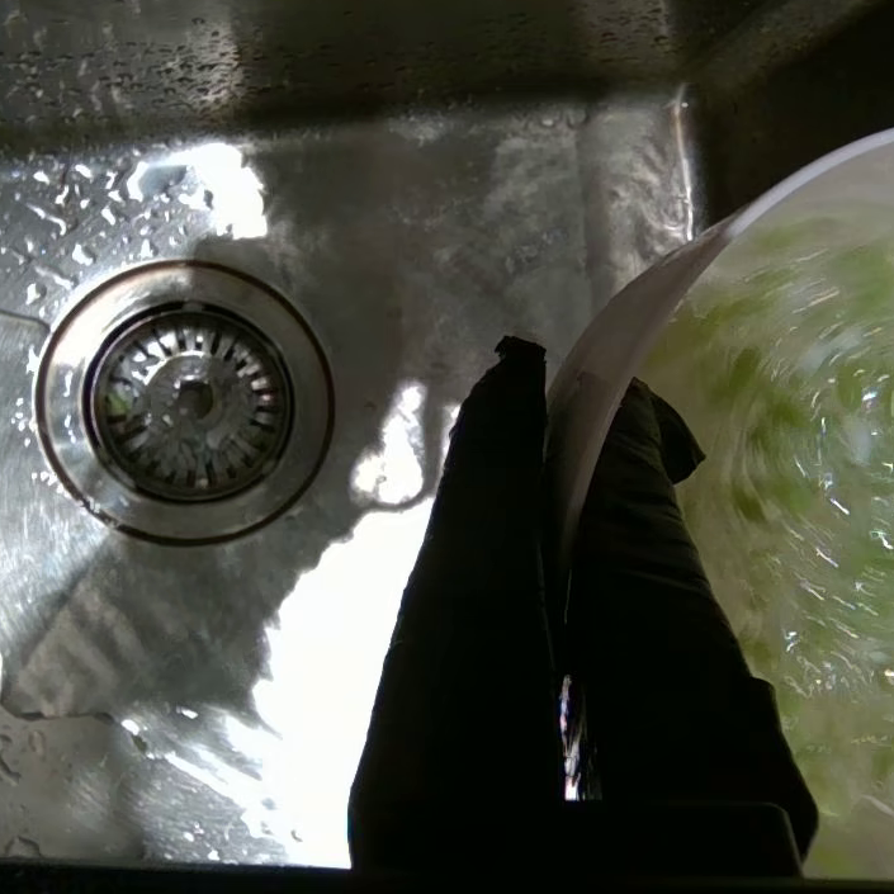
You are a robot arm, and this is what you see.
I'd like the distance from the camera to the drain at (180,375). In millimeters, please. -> 345 mm
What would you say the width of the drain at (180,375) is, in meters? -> 0.118 m
